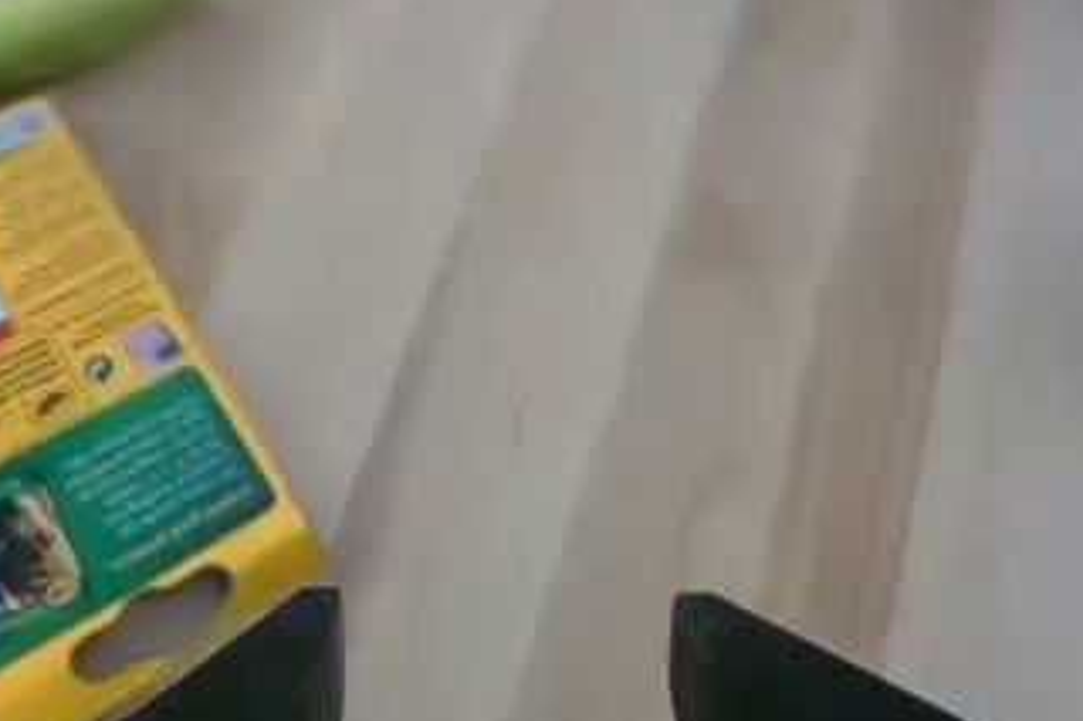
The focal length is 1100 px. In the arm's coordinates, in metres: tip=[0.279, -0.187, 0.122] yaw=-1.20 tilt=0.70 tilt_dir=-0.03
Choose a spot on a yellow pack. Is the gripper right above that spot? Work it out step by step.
Yellow pack: at (11, 404)
Where the gripper would land: (281, 699)
Gap right in the picture ≈ -0.054 m
Gap up in the picture ≈ 0.052 m
Picture right, in the arm's axes = (cos(yaw), sin(yaw)) = (cos(-1.20), sin(-1.20)) = (0.362, -0.932)
Picture up, in the arm's axes = (-sin(yaw), cos(yaw)) = (0.932, 0.362)
Move = gap right × picture right + gap up × picture up = -0.054 × (0.362, -0.932) + 0.052 × (0.932, 0.362) = (0.029, 0.069) m
New position = tip + move = (0.279, -0.187) + (0.029, 0.069) = (0.308, -0.118) m
Distance to move = √(0.029² + 0.069²) = 0.075 m
Lined up (within 0.02 m)? 0.075 ≥ 0.02, so no
